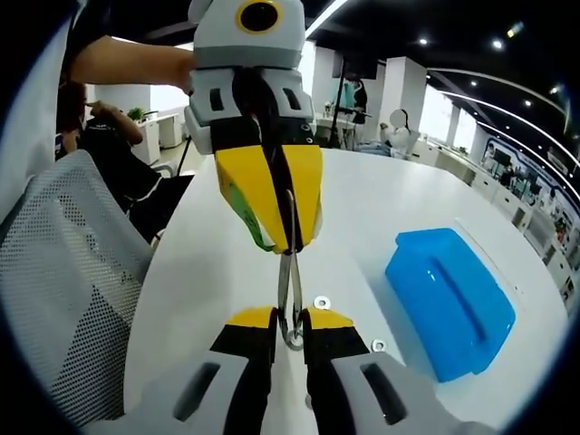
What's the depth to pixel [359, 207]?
About 32.0 centimetres.

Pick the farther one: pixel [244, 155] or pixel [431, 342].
Pixel [431, 342].

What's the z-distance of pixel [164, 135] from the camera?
About 297.9 centimetres.

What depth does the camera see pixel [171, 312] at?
About 13.5 centimetres.

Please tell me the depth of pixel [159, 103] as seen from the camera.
About 299.2 centimetres.

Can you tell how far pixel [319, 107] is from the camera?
About 360.5 centimetres.

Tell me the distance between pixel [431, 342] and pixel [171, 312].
About 24.0 centimetres.

